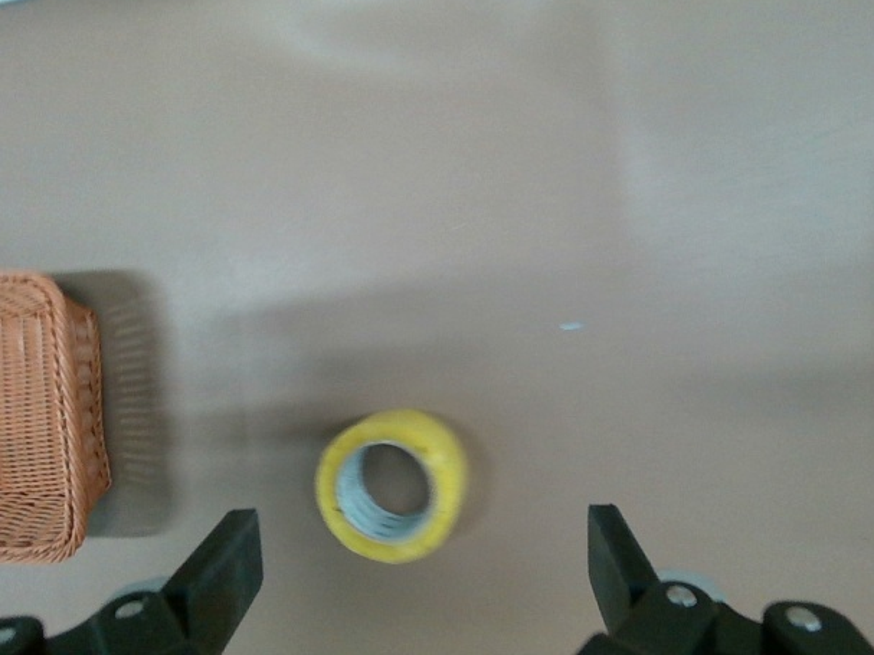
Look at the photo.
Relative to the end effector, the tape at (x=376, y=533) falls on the left.
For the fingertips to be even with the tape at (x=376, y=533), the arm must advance 25.7 cm.
